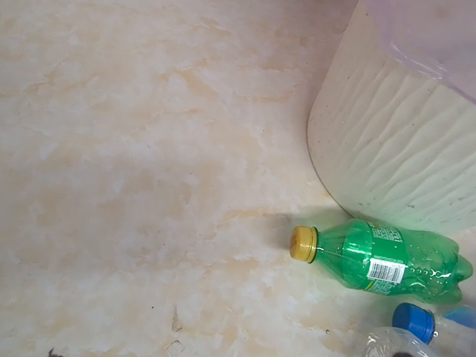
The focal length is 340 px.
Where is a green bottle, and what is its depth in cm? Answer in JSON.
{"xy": [381, 259], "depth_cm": 29.6}
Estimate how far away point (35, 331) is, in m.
0.290
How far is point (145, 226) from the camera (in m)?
0.340
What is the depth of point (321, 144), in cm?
36.8
